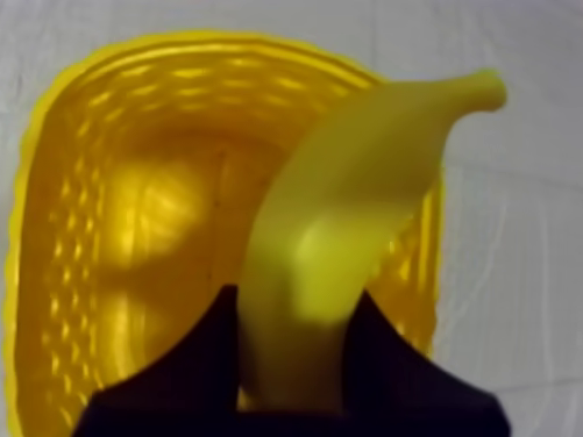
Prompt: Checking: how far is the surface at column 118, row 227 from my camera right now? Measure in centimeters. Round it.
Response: 25

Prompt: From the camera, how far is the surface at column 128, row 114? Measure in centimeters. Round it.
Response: 21

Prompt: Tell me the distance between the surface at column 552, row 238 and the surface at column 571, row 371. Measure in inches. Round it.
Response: 5

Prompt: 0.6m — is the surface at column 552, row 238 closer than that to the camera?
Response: yes

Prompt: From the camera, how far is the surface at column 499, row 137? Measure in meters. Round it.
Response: 0.32

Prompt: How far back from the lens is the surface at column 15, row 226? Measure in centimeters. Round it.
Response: 15

